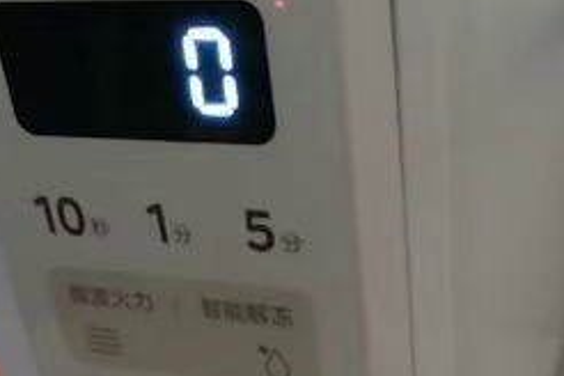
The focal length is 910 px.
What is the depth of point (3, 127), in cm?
16.9
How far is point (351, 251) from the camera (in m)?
0.16
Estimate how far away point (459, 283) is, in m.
0.22
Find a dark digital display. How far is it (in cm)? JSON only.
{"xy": [143, 69], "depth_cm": 15.3}
